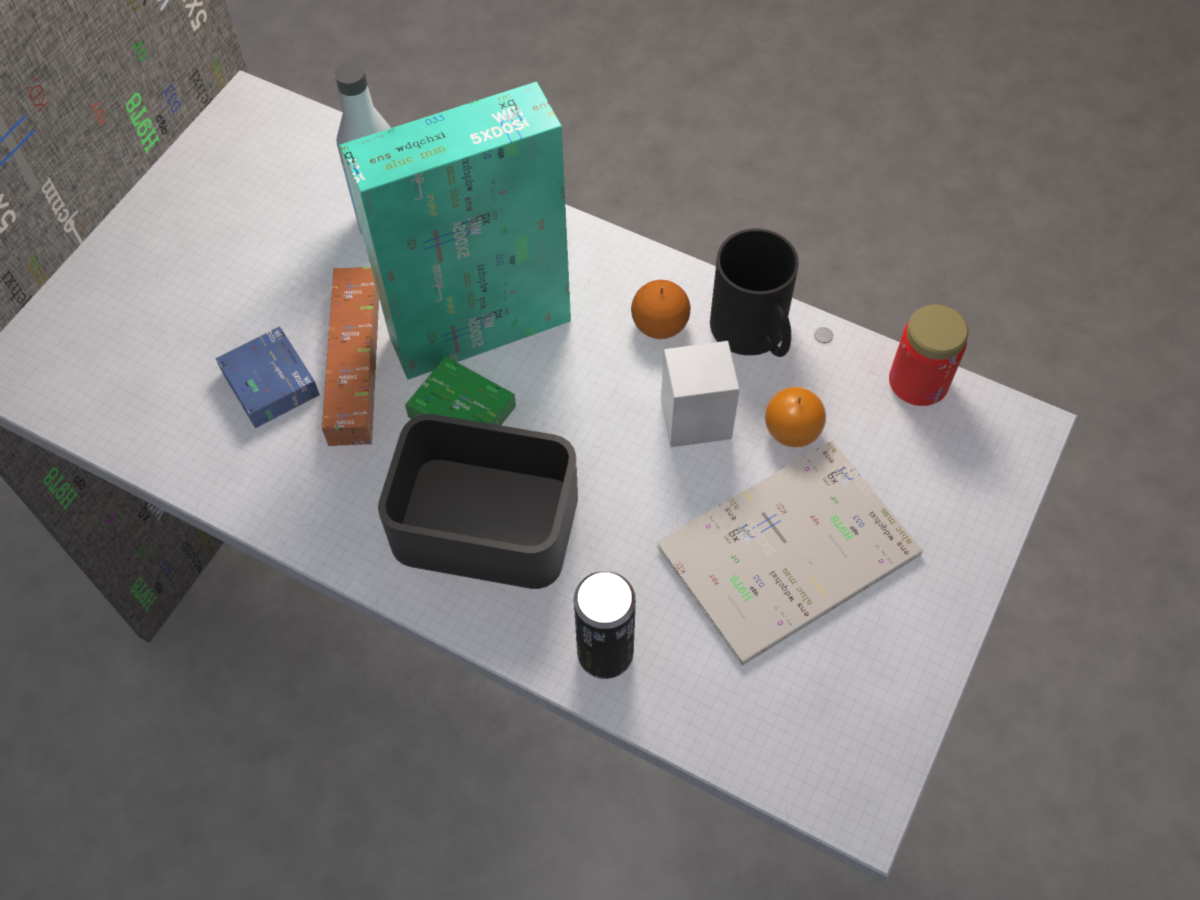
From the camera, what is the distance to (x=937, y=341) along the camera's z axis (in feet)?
4.19

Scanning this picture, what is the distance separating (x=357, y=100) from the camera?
1299 mm

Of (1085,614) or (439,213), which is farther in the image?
(1085,614)

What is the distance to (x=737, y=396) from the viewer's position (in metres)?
1.27

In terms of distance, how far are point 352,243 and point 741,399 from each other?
47.5 cm

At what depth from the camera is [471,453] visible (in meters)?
1.30

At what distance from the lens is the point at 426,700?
1.95 metres

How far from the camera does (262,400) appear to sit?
4.385 feet

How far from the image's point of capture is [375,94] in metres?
2.55

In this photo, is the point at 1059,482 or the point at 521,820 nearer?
the point at 521,820

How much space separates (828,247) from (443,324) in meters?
1.20

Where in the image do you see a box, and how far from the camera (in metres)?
(461, 395), 1.340 metres

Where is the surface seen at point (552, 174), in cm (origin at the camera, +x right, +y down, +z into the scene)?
(-4.4, -25.4, 120.4)

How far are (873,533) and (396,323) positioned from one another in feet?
1.68

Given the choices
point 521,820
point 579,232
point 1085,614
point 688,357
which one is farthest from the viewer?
point 1085,614

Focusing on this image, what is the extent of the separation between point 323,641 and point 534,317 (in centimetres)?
82.8

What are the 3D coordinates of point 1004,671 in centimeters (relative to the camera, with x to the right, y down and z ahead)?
(60.7, 33.2, 196.1)

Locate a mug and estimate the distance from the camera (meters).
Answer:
[754, 310], 1.322 meters

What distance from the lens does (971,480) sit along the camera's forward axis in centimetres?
131.7
